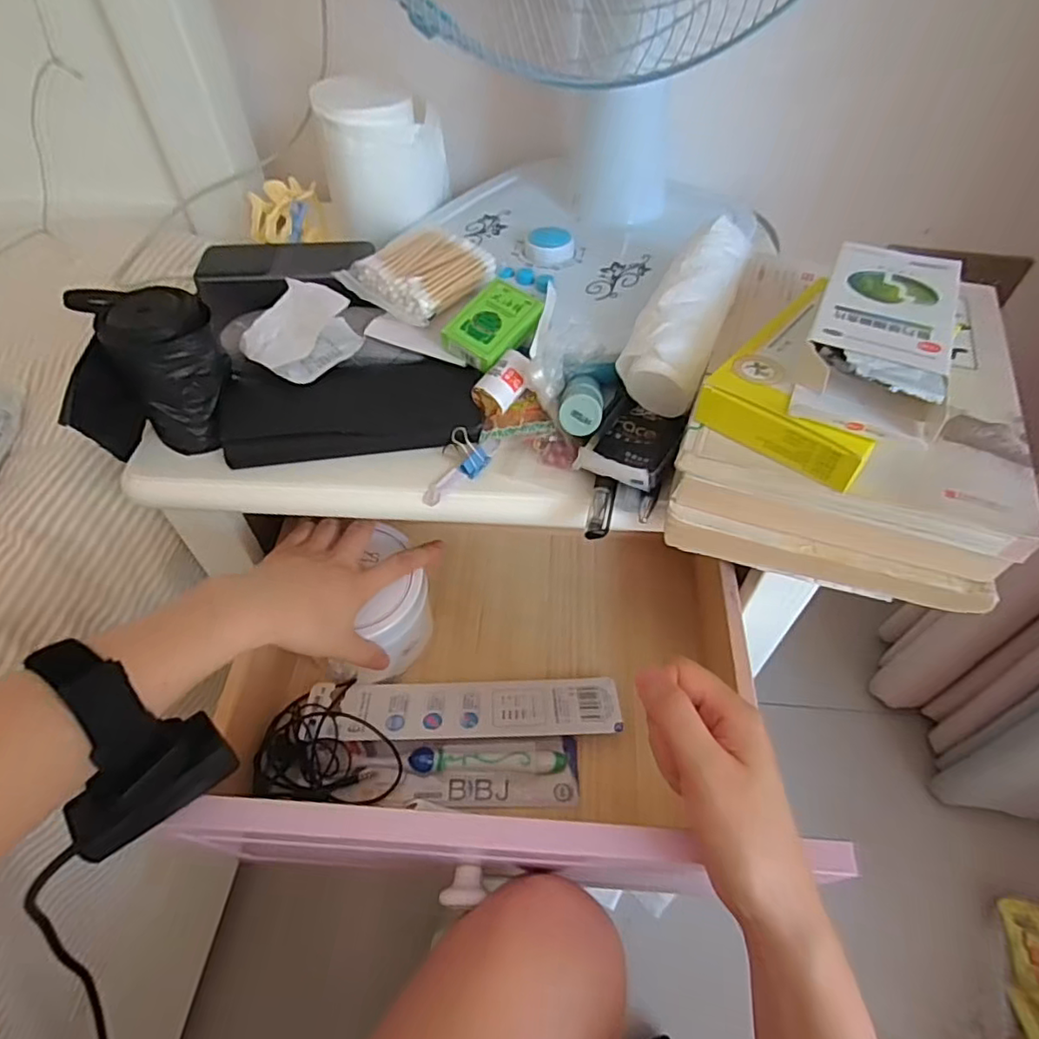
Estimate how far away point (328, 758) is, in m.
0.425
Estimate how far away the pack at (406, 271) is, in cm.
42.1
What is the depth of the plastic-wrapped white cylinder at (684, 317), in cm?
38.6
